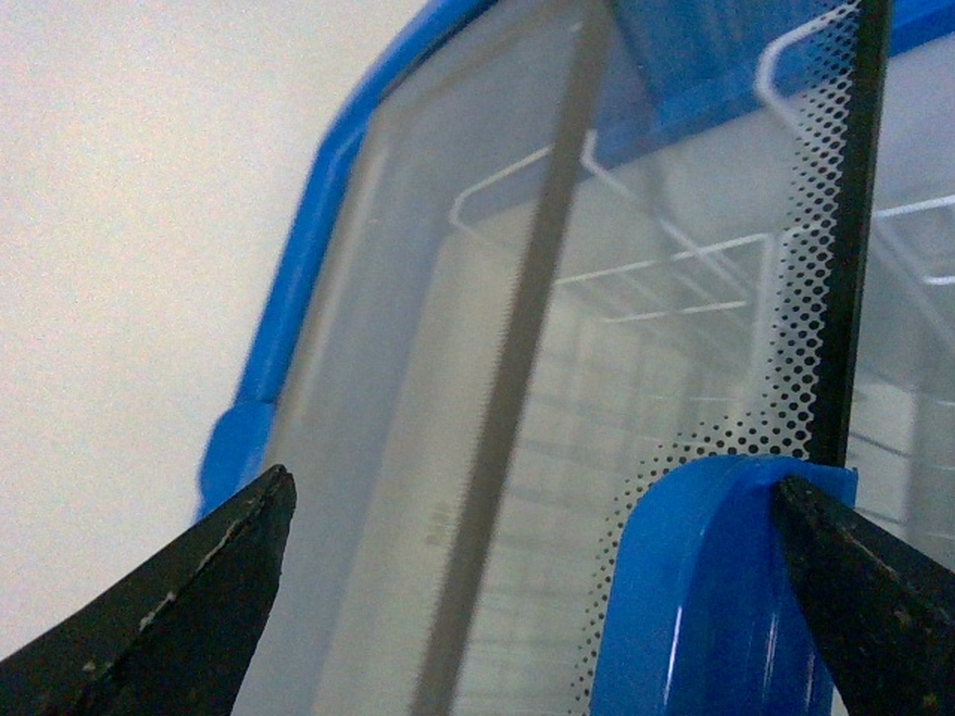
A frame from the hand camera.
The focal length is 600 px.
> Could you tell me the side and height adjustment to line the gripper up with the handle @ (715,597), in cm?
2.7 to the right, 0.5 down
